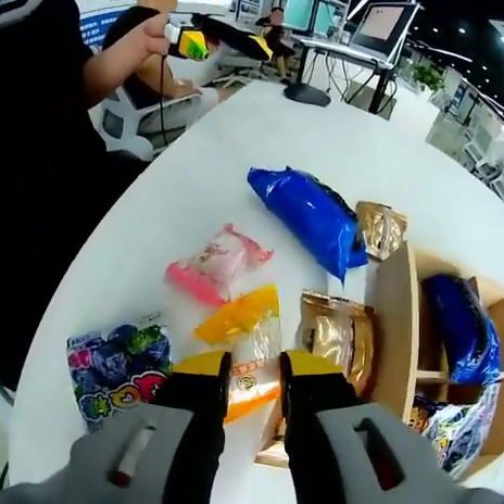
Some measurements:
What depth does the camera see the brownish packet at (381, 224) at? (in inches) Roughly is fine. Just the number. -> 8
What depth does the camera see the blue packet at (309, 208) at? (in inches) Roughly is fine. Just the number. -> 6
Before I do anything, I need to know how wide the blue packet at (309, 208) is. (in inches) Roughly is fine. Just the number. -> 2
